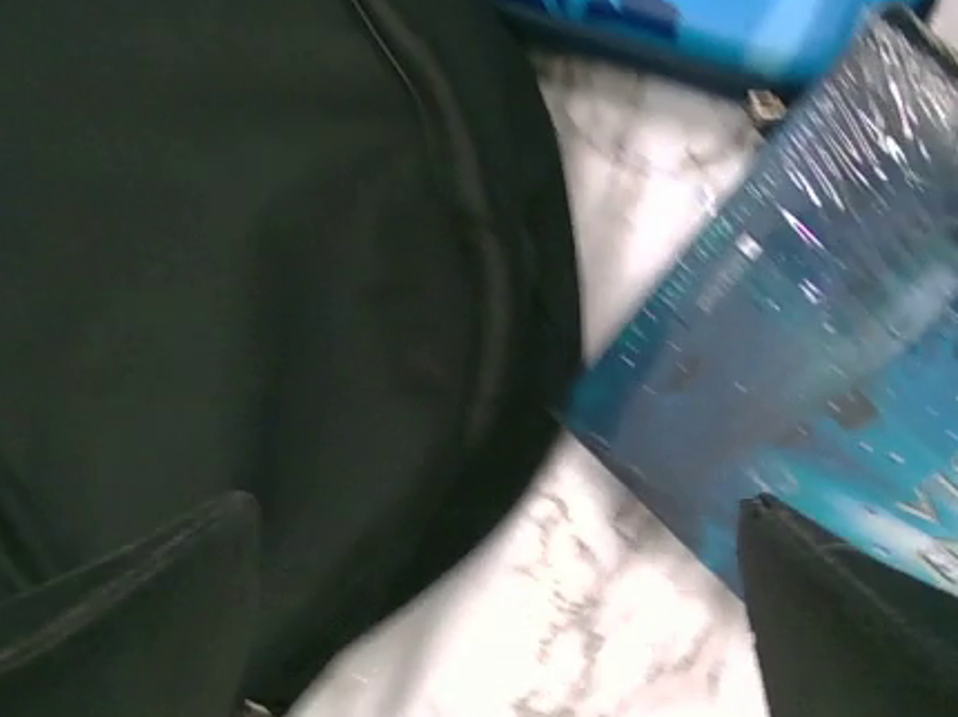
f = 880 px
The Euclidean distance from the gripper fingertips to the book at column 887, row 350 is 13.4 cm.
